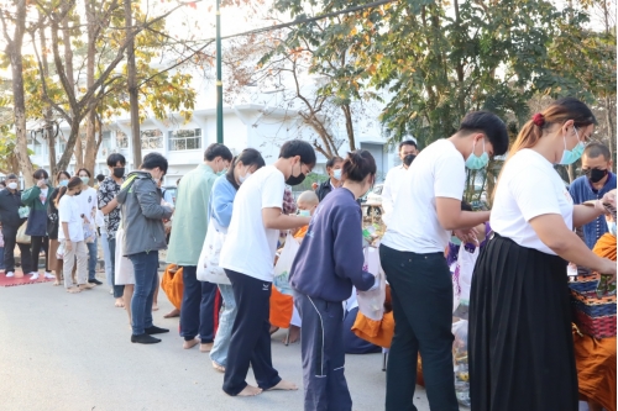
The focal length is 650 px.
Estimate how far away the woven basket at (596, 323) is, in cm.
328.7
